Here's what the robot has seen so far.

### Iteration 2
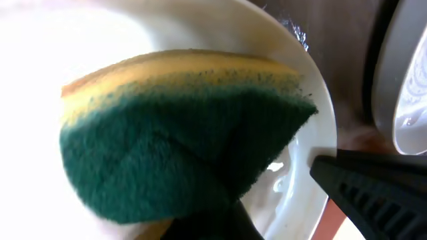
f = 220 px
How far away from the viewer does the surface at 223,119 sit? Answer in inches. 3.0 inches
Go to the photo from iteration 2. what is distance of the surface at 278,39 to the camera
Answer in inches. 3.6 inches
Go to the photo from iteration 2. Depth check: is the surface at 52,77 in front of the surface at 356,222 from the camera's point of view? yep

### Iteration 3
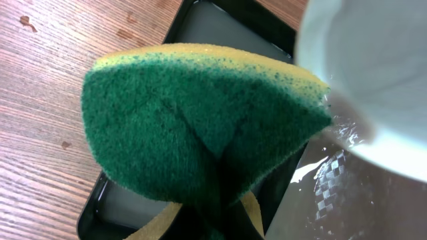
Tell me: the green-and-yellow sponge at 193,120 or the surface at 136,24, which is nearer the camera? the green-and-yellow sponge at 193,120
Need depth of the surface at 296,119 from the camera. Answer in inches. 2.4 inches
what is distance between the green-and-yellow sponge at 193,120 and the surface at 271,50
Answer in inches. 8.7 inches
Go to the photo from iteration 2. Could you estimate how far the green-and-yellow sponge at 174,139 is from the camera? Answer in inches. 3.1 inches
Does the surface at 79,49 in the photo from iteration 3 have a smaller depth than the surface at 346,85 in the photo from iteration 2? nope
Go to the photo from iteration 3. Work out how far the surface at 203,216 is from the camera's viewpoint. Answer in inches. 2.9 inches
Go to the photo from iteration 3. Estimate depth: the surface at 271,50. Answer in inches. 10.1 inches
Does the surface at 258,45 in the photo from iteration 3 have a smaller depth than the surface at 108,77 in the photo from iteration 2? nope
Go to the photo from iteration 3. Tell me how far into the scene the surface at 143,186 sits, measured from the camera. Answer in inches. 2.9 inches
